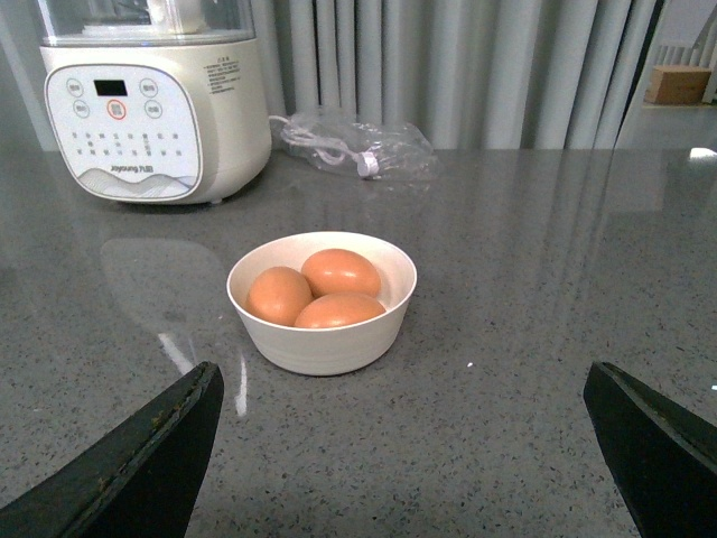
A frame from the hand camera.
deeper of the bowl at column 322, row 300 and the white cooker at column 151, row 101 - The white cooker.
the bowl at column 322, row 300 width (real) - 11 cm.
